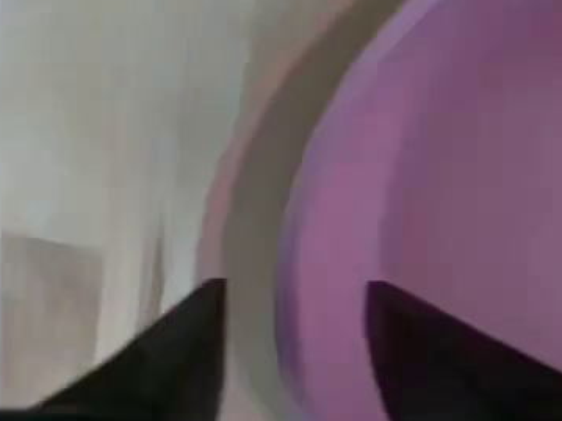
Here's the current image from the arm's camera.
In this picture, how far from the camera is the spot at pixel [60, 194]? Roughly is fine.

0.20 metres

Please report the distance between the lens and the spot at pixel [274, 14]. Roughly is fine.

0.18 metres

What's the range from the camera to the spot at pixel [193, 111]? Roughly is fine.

0.19 metres

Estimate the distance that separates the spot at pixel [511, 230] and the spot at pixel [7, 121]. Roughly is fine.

0.19 metres

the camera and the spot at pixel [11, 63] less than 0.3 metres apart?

yes

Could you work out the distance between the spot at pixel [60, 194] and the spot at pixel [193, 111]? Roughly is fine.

0.06 metres

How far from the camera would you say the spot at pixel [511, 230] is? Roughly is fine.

0.18 metres

